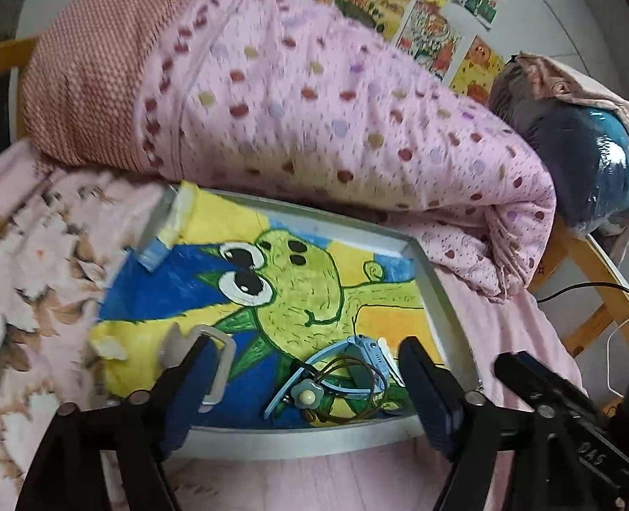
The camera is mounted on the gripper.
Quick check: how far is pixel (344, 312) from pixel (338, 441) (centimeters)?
13.8 centimeters.
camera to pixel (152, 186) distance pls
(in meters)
0.316 meters.
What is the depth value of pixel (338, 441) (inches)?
7.5 inches.
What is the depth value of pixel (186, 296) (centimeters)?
23.6 centimeters.
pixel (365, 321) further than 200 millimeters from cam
Yes.
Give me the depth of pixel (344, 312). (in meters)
0.296 meters.
